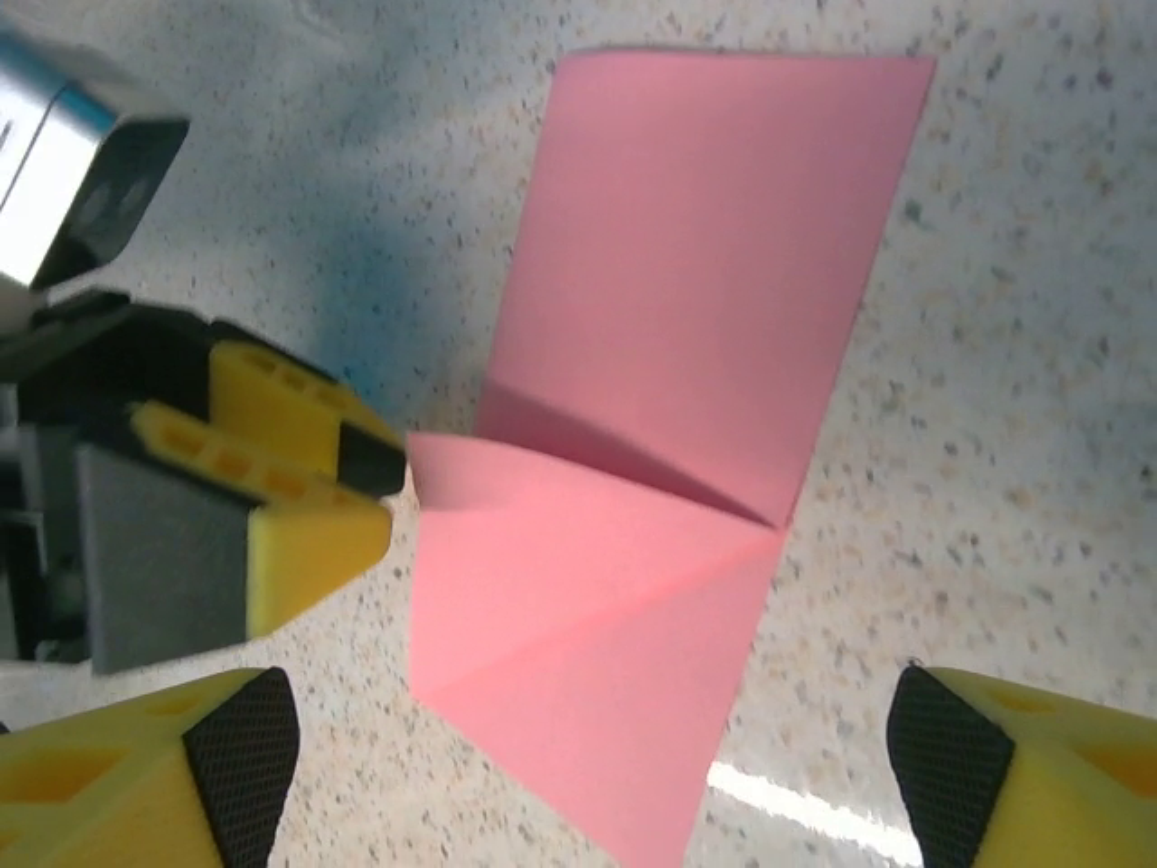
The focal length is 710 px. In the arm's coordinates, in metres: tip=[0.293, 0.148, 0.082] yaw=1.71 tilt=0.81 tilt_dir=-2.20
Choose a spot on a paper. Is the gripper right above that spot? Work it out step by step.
Paper: at (709, 198)
Going straight down, the gripper lands at: (799, 619)
Gap right in the picture ~ -0.018 m
Gap up in the picture ~ 0.097 m
Picture right, in the arm's axes = (cos(yaw), sin(yaw)) = (cos(1.71), sin(1.71)) = (-0.139, 0.990)
Picture up, in the arm's axes = (-sin(yaw), cos(yaw)) = (-0.990, -0.139)
Move = gap right * picture right + gap up * picture up = -0.018 * (-0.139, 0.990) + 0.097 * (-0.990, -0.139) = (-0.094, -0.031) m
New position = tip + move = (0.293, 0.148) + (-0.094, -0.031) = (0.199, 0.117) m
Length of the move = sqrt((-0.094)**2 + (-0.031)**2) = 0.099 m
Lined up (within 0.02 m)? 0.099 >= 0.02, so no
